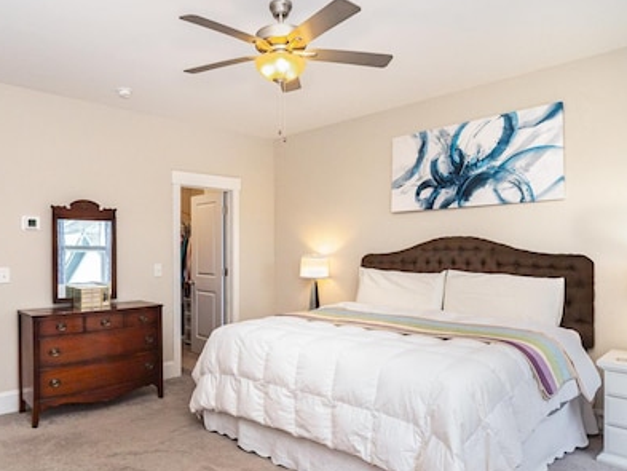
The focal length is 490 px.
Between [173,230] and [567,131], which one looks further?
[173,230]

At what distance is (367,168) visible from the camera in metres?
5.08

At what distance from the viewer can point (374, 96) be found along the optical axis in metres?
4.51

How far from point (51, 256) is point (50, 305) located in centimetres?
43

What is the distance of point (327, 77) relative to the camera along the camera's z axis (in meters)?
4.00

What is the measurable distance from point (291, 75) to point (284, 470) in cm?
227

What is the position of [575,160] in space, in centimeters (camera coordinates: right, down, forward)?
(190, -54, 386)

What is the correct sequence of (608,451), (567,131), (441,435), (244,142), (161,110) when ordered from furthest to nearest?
(244,142) > (161,110) > (567,131) > (608,451) > (441,435)

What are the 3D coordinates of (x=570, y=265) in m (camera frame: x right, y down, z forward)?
(1.87, 0.23, 3.81)

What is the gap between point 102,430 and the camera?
335 centimetres

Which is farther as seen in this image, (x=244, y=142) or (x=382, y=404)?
(x=244, y=142)

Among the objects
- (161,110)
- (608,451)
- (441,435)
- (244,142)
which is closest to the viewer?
(441,435)

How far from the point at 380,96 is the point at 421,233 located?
1.31 m

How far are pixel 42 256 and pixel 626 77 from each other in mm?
4629

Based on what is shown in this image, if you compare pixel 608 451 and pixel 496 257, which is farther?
pixel 496 257

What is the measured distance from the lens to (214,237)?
582 cm

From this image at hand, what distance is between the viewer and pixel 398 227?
15.9ft

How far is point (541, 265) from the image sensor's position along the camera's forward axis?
155 inches

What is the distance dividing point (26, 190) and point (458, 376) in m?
3.58

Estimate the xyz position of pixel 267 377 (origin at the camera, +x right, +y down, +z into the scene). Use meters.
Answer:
(-0.29, 0.87, 2.92)

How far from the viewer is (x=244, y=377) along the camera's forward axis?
120 inches

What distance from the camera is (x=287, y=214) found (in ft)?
19.0

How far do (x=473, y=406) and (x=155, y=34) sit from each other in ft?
9.09
